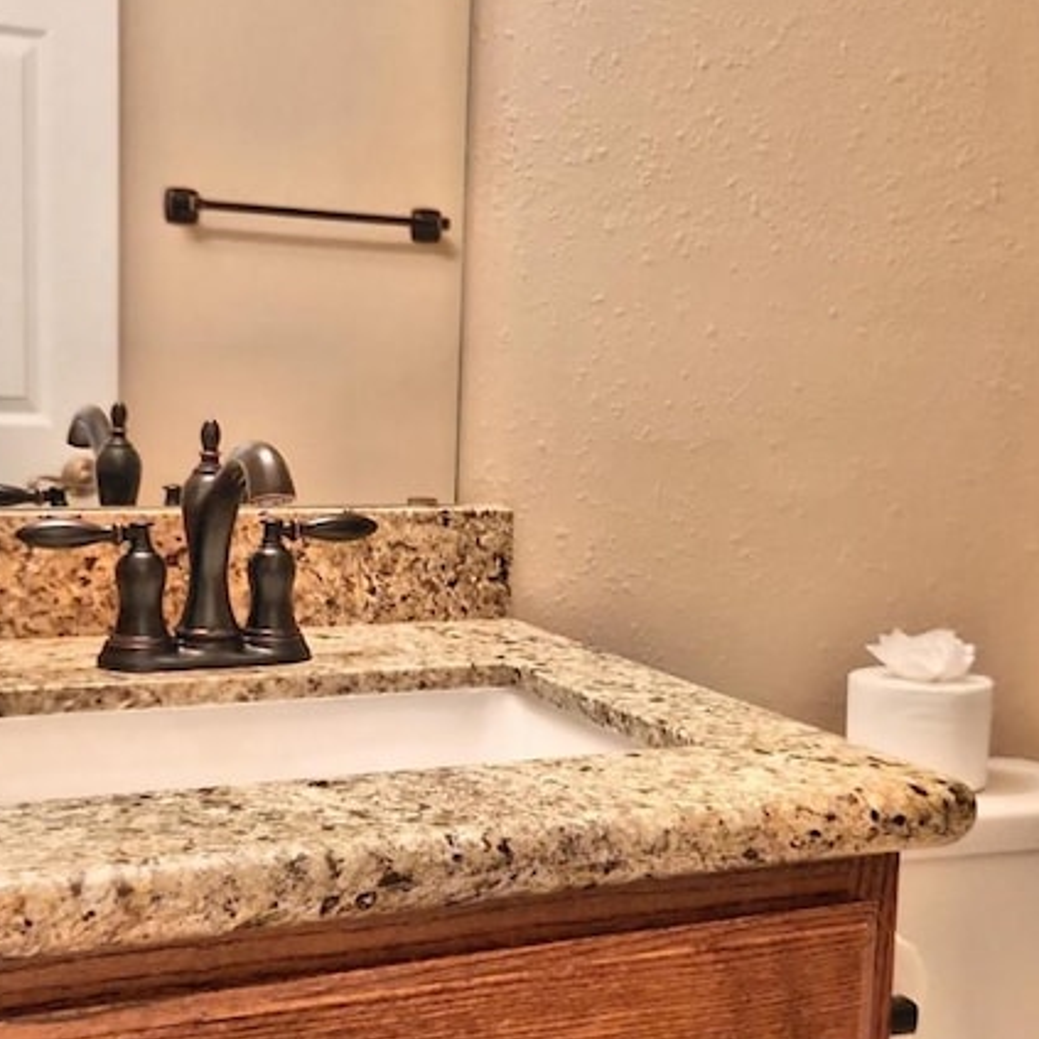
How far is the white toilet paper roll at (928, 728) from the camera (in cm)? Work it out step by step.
Opposite edges: (845, 728), (992, 728)
Actual span ≈ 12.5 cm
Span in pixels = 992 - 845 = 147 px
Focal length ≈ 1680 px
Depth = focal length × actual span / span in pixels = 1680 × 12.5 / 147 = 142.9 cm
